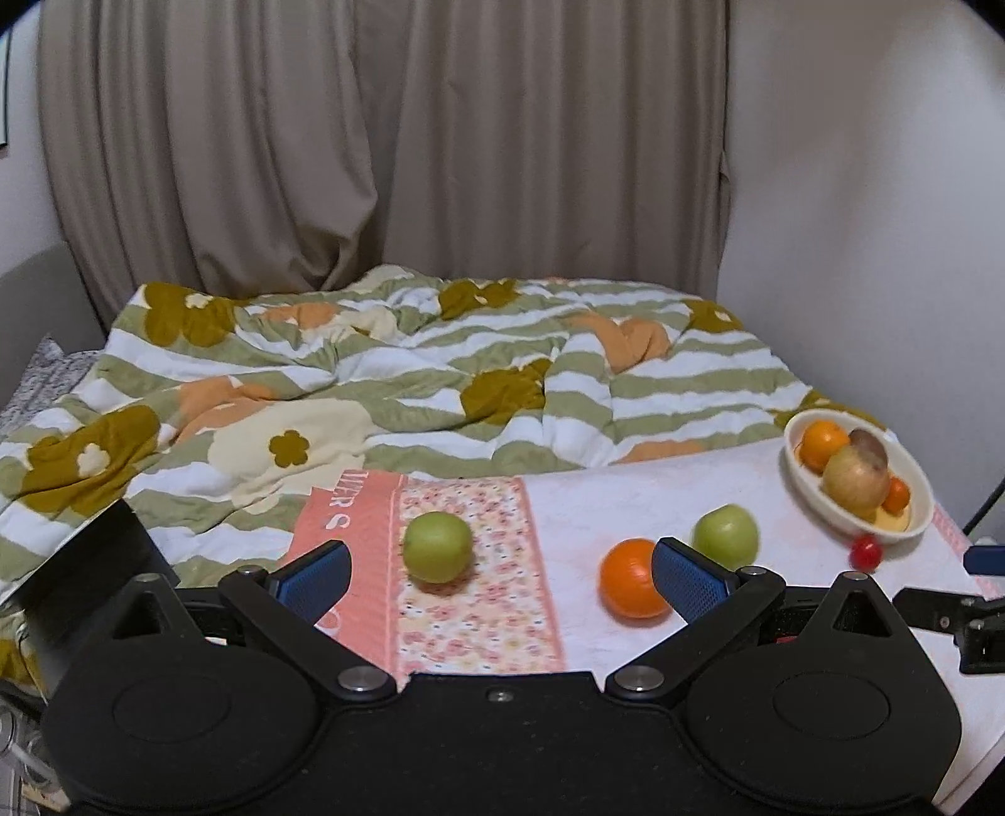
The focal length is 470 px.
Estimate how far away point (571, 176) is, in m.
1.264
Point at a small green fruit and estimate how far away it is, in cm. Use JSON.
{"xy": [437, 547], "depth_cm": 31.1}
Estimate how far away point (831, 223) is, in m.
0.853
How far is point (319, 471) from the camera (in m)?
0.691
